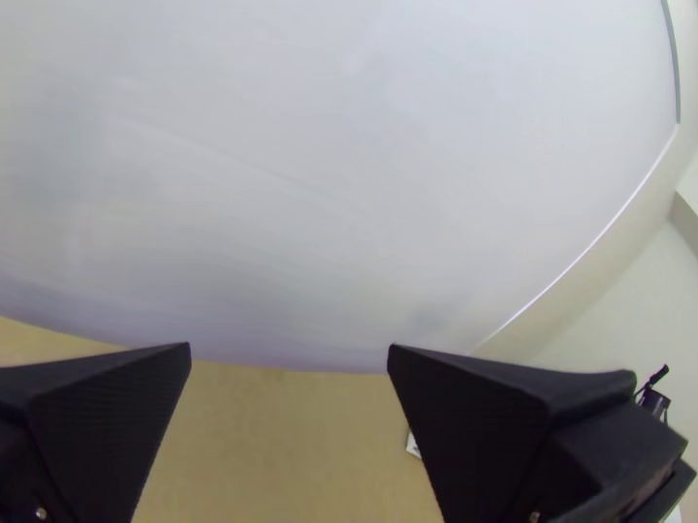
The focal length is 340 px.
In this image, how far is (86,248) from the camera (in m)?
0.36

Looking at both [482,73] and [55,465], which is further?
[482,73]

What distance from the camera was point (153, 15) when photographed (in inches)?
8.43

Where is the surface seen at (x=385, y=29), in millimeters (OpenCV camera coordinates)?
(53, -259, 310)

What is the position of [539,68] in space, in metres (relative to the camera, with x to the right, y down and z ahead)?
(0.311, -0.292, 0.392)

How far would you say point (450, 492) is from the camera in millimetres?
69

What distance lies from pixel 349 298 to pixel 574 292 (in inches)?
46.01

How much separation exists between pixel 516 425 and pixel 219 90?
0.37 metres

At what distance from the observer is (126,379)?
0.06 metres

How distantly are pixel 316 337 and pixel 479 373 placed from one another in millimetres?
670

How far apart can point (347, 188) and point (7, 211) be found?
482 mm

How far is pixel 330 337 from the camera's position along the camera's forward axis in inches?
28.93

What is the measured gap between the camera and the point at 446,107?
41.2cm

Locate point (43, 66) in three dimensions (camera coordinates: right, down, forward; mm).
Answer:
(-296, -209, 185)

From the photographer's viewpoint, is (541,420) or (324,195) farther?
(324,195)

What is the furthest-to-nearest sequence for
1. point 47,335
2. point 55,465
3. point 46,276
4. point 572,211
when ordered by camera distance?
point 572,211, point 46,276, point 47,335, point 55,465

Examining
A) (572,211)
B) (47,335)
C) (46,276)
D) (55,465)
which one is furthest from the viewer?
(572,211)

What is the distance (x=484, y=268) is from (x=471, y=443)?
29.80 inches

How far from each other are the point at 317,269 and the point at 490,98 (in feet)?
1.29

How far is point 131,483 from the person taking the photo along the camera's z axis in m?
0.05

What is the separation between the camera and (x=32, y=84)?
0.19m

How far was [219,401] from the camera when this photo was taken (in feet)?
1.30
